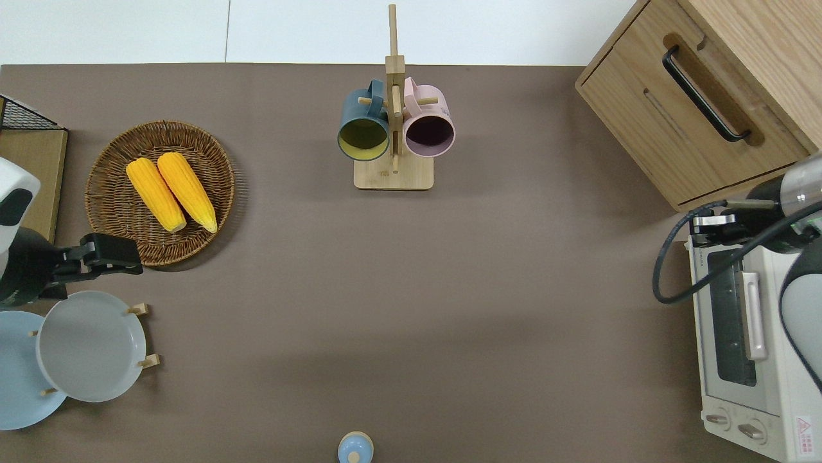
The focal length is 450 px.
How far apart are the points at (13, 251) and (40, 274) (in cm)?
3.4
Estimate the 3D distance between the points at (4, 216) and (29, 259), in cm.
5.6
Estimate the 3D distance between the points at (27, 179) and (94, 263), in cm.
13.4
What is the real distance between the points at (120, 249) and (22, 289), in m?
0.09
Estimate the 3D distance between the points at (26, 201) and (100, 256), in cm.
8.7
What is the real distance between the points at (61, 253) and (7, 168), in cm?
10.1
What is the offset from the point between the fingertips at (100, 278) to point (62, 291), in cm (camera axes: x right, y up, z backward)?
-3.8, -1.5, 0.7
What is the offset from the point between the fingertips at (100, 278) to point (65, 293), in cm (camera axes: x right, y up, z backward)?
-3.8, -1.7, 0.4
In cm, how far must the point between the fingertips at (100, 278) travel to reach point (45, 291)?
5.1
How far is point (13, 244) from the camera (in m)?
0.37
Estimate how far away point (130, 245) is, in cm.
47.3
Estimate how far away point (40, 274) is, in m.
0.39
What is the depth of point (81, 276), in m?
0.45
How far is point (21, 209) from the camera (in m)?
0.35
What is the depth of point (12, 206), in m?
0.34
